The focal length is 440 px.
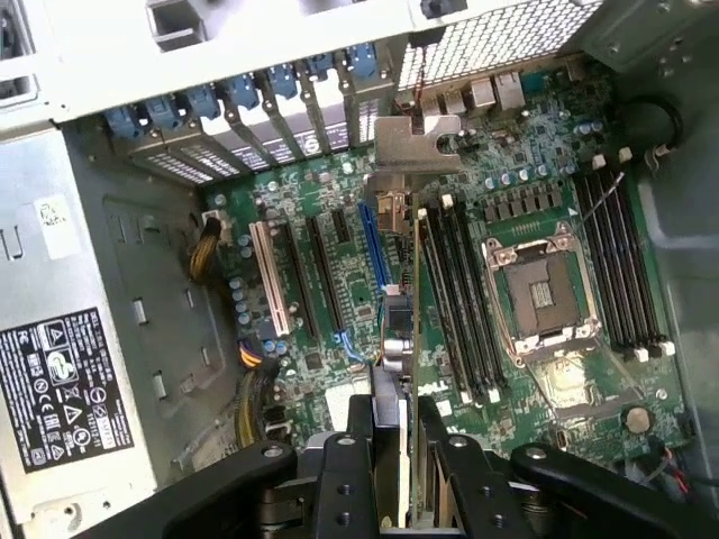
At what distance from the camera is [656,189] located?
1.050 feet

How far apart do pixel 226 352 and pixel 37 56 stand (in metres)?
0.286

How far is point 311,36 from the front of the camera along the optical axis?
0.604 ft

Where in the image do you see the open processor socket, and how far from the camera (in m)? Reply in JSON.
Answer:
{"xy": [542, 293], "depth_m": 0.336}

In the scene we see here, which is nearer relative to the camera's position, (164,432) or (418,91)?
(164,432)

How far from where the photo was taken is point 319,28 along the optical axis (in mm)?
184

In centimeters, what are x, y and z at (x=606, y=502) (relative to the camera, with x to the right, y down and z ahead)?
(4.7, 4.4, 8.4)

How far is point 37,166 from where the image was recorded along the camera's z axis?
0.624ft

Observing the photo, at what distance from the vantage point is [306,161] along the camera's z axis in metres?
0.337

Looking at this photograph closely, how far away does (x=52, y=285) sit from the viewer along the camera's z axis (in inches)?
7.55

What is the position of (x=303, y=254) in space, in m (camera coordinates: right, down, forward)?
(-0.042, -0.015, 0.338)

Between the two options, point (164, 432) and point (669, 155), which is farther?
point (669, 155)

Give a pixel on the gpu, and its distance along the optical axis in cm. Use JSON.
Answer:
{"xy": [397, 336], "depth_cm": 15.0}

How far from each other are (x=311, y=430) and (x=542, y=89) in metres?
0.315

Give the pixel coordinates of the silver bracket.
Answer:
(412, 151)

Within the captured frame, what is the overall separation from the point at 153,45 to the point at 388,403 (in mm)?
359

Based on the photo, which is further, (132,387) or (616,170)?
(616,170)

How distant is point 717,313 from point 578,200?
118mm

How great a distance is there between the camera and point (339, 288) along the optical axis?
0.339 metres

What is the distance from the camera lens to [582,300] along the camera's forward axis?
33.7cm
